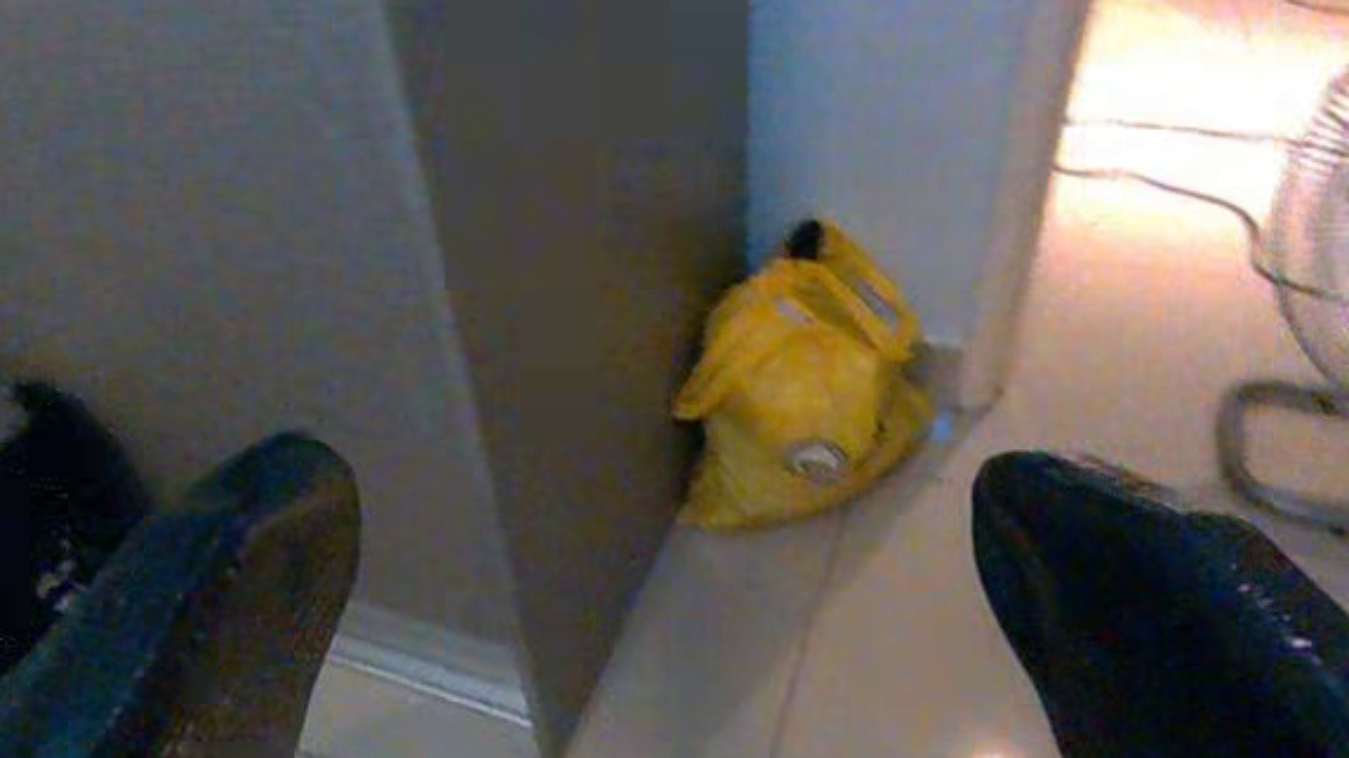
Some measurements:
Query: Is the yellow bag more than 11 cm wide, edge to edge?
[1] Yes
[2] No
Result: [1]
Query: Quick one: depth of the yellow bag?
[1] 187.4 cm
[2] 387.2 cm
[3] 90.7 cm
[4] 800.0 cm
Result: [3]
